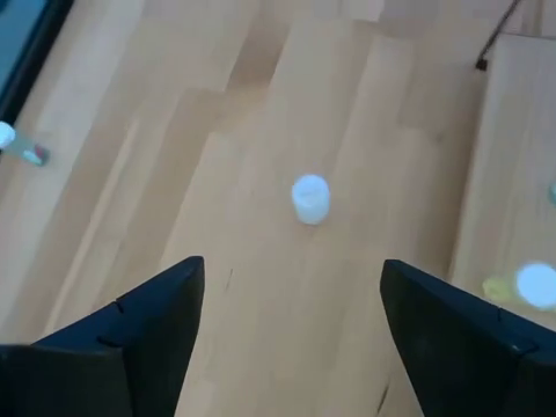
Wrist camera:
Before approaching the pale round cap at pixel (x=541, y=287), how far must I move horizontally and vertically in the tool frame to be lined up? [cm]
Shift 16.5 centimeters right and 6.9 centimeters down.

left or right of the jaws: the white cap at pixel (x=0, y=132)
For the white cap at pixel (x=0, y=132), it's left.

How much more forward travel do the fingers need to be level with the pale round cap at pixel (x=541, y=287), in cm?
10.6 centimeters forward.

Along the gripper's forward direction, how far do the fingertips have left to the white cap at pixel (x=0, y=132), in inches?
11.2 inches more.

